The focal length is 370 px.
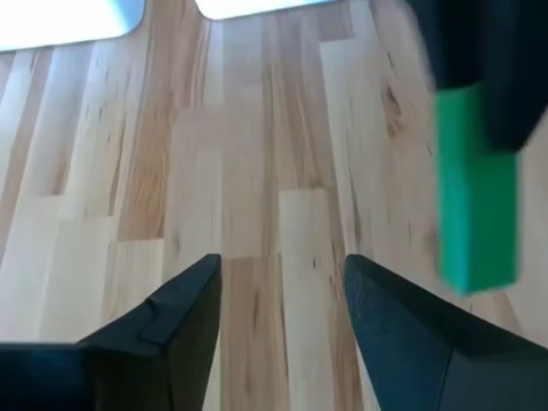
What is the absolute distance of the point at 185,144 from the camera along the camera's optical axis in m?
0.306

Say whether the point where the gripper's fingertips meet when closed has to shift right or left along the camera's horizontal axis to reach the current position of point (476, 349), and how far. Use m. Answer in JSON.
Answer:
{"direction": "right", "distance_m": 0.027}

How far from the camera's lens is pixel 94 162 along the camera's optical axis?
30.8 centimetres

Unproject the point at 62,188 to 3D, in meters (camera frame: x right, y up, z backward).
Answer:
(-0.178, 0.014, -0.301)

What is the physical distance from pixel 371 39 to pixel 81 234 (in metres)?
0.294

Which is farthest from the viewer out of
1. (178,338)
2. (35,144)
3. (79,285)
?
(35,144)

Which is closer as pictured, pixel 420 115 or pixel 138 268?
pixel 138 268

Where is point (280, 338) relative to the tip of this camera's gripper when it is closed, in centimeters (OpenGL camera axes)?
(-0.1, -6.7, -13.1)

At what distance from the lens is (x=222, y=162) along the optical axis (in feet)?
0.968

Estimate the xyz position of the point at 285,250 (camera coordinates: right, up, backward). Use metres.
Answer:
(0.008, -0.032, -0.262)

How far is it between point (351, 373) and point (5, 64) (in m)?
0.433

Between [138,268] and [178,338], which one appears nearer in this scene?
[178,338]

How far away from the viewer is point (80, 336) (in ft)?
0.831

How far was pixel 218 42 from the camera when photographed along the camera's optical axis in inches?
13.59

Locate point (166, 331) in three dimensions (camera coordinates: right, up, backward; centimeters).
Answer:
(-1.8, -2.2, -6.2)

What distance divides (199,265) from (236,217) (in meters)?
0.180

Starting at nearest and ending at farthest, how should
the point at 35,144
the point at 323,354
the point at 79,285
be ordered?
the point at 323,354
the point at 79,285
the point at 35,144

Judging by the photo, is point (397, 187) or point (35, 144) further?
point (35, 144)

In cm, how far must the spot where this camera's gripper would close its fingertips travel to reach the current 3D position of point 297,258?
15.1

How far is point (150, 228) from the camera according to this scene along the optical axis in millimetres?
279

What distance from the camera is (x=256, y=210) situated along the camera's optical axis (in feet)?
0.907

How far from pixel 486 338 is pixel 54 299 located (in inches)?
11.33

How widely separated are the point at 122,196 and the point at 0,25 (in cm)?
22.5

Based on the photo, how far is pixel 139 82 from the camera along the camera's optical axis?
1.106ft

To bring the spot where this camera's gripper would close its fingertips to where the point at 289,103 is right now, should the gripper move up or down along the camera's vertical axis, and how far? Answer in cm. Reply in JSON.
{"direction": "up", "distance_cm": 10.5}

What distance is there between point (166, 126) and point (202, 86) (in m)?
0.050

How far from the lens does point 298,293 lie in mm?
250
